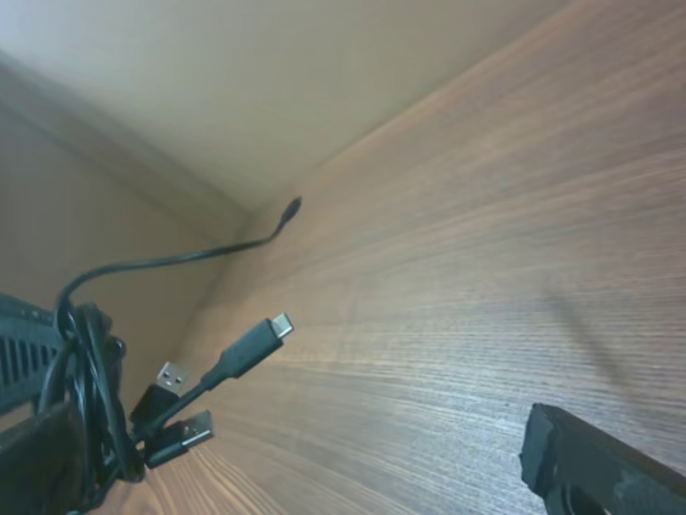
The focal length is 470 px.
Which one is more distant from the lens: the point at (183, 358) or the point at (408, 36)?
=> The point at (183, 358).
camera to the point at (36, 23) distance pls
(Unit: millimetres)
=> I'd say 792 mm.
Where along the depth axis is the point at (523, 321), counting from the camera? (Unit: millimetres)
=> Looks like 294 mm.
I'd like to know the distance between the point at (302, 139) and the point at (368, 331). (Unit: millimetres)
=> It's about 482 mm.
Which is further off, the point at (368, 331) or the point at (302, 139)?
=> The point at (302, 139) is further.
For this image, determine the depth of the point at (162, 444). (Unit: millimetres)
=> About 177 mm from the camera.
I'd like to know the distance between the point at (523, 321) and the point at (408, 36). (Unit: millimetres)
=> Around 413 mm, point to point.
